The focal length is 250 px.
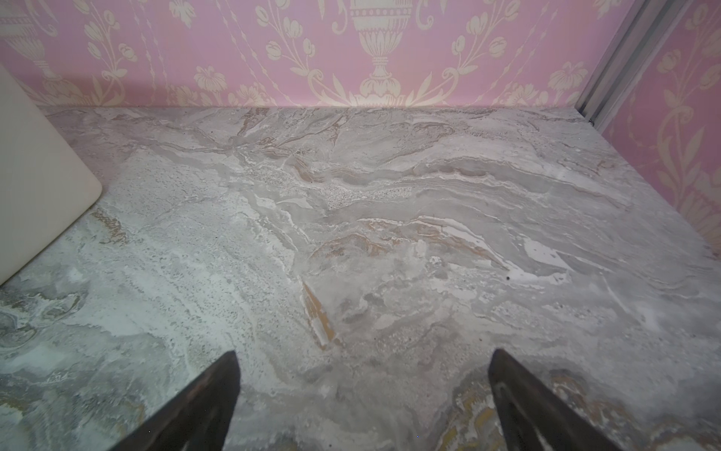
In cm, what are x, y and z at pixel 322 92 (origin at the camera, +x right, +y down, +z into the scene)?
(-6.5, -19.4, 41.2)

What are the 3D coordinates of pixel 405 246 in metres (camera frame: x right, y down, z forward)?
(0.037, 0.022, 0.219)

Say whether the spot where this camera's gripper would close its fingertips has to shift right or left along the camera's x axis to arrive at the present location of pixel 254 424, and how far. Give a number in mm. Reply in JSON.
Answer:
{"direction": "left", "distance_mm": 60}

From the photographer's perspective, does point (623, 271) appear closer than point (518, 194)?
Yes

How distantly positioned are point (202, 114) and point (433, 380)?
1.454 ft

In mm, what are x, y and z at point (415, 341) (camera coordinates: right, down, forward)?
(35, 76, 170)

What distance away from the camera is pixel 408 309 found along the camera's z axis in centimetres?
18.3

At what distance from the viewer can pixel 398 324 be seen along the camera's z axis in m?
0.18

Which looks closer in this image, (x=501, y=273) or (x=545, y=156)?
(x=501, y=273)

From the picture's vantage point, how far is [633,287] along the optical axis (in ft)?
0.62

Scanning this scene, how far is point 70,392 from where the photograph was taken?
0.514 ft

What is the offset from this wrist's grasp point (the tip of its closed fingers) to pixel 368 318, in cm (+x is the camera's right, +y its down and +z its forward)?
(0.5, 1.5, 8.6)

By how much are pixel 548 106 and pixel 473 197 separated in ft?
0.90

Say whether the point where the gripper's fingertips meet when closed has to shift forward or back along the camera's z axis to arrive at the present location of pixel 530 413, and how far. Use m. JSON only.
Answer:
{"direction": "back", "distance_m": 0.023}

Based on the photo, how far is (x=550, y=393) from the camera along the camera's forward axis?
72mm

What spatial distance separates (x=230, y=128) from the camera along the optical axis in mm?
358

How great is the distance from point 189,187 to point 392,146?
0.778 ft

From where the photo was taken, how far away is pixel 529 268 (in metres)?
0.20

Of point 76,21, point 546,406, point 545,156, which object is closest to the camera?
point 546,406

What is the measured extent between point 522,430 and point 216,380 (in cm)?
9.8

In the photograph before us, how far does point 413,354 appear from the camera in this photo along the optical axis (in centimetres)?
16.5

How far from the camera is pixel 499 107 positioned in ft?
1.24

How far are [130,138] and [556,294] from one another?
1.696 feet

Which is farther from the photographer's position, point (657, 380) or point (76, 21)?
point (76, 21)

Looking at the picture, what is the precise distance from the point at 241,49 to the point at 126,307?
0.35 meters

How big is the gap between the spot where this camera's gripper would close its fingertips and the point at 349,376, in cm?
7.6

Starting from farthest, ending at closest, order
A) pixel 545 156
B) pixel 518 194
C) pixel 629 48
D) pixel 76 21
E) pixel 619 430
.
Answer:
pixel 76 21 > pixel 629 48 > pixel 545 156 > pixel 518 194 > pixel 619 430
